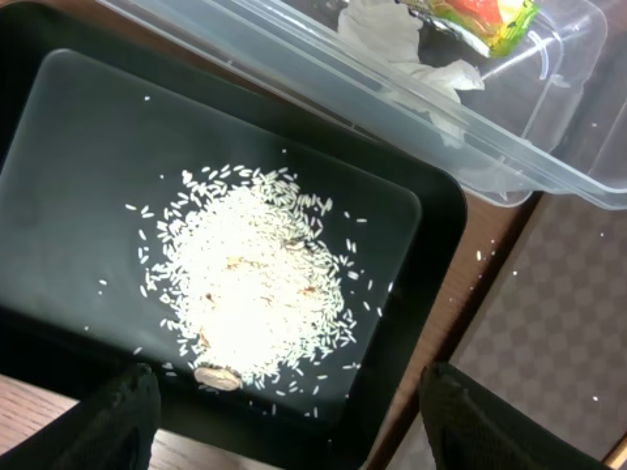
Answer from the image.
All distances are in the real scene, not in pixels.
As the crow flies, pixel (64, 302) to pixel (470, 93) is 28cm.
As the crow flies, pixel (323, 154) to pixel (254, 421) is 17cm.
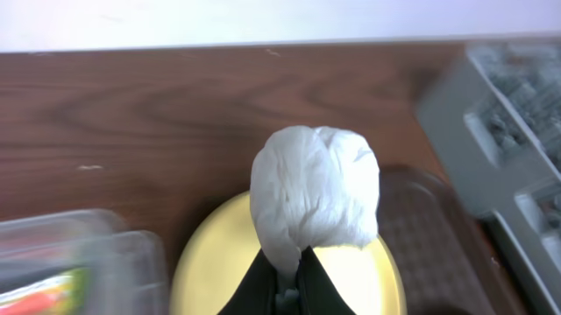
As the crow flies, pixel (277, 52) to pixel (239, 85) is 8cm.
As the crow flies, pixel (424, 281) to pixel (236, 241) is 19cm.
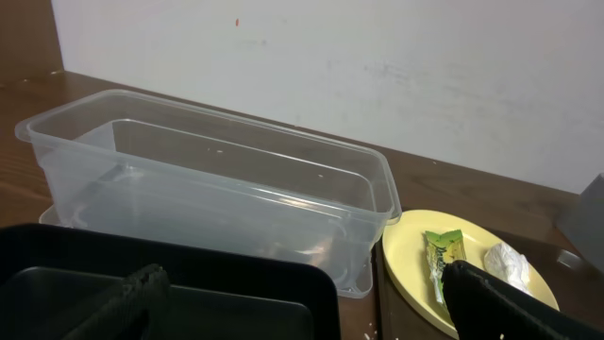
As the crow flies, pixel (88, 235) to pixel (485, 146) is 64cm.
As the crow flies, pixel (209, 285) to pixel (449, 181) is 45cm.
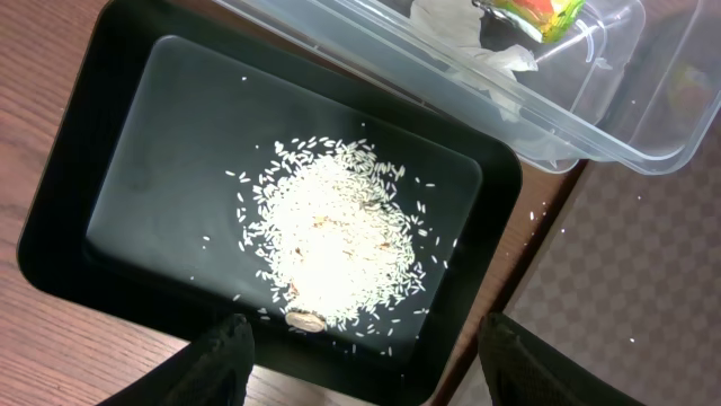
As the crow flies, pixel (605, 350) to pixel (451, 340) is 14cm.
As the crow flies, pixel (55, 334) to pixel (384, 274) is 24cm.
